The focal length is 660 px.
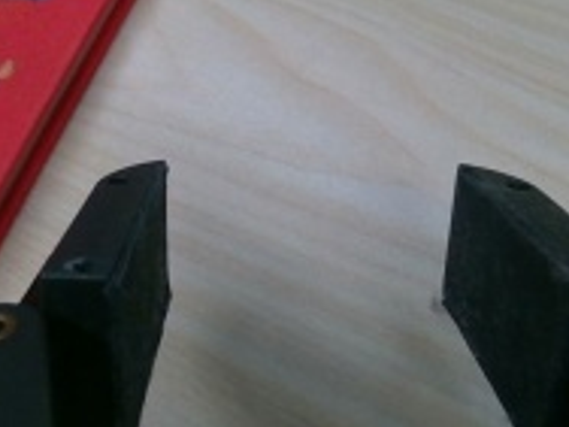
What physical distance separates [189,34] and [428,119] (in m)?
0.059

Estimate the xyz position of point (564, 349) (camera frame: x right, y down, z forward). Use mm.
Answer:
(29, 14, 71)

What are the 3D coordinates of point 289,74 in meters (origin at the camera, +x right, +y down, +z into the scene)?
(0.001, -0.032, 0.147)

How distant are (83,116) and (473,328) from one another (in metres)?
0.095

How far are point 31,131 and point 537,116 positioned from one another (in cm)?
10.5

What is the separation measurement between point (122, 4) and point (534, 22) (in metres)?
0.097

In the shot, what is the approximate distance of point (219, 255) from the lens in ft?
0.421

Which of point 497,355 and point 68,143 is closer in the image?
point 497,355

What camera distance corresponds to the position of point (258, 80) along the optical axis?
5.77 inches

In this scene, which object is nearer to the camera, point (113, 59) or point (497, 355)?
point (497, 355)

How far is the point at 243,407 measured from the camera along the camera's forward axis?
116 mm

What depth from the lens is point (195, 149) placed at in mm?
139

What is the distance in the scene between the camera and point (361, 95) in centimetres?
14.4

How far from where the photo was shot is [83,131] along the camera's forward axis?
141 millimetres

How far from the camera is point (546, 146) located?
0.454 feet

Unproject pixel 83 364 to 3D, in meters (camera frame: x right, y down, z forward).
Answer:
(-0.021, 0.016, 0.070)

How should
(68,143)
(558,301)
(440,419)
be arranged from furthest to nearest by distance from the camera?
1. (68,143)
2. (440,419)
3. (558,301)

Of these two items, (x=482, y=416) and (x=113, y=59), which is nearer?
(x=482, y=416)

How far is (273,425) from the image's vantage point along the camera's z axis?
0.376 feet

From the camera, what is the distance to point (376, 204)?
5.23 inches

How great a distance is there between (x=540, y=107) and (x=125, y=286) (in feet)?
0.347

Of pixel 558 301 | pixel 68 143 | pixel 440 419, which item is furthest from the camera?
pixel 68 143

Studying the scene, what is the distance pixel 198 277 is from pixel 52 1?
0.072 m
